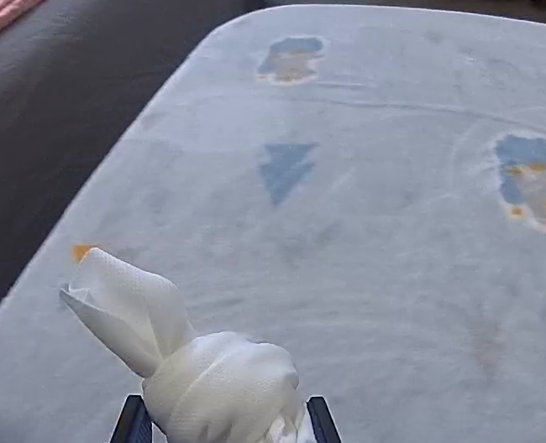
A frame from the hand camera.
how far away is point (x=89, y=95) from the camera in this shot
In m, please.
0.614 meters
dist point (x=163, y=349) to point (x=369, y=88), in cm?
28.7 centimeters
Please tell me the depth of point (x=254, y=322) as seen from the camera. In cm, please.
22.0 centimeters
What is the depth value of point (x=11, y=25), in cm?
55.0 centimeters
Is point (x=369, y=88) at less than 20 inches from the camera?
yep
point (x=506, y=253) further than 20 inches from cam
nope
